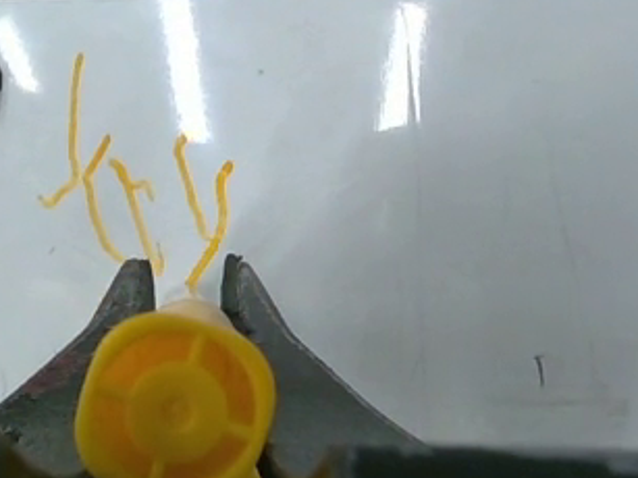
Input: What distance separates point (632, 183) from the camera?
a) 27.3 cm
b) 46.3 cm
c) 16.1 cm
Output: c
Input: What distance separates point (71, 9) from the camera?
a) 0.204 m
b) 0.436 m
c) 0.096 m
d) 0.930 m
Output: a
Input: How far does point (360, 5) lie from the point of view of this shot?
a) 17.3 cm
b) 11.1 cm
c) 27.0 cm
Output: a
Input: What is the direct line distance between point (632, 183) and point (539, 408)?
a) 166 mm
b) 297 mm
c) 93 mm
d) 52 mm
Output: d
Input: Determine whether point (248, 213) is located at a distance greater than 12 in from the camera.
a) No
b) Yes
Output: a
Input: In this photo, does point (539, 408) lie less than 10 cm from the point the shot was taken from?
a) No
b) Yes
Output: a
